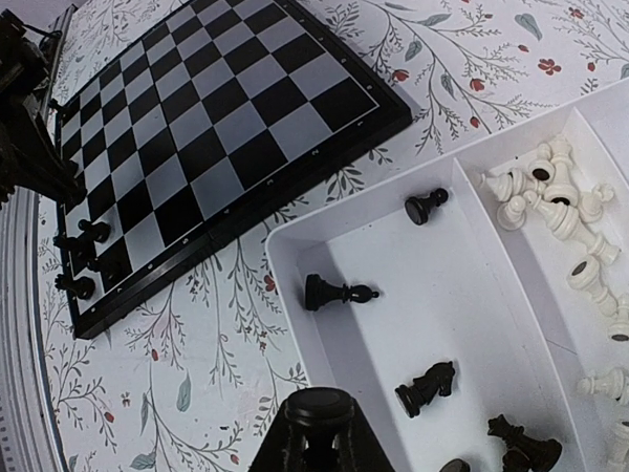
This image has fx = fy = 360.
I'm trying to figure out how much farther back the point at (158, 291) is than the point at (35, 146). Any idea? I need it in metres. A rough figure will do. Depth difference is 0.06 m.
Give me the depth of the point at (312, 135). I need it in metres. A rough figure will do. I'd say 0.21 m.
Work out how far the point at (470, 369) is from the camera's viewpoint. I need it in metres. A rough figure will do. I'd estimate 0.16 m.
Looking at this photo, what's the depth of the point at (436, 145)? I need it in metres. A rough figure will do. 0.20 m from the camera.
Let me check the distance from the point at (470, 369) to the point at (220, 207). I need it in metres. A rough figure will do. That's roughly 0.17 m.
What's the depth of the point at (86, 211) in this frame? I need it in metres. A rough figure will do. Roughly 0.25 m.
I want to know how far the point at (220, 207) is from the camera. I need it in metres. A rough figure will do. Around 0.21 m.
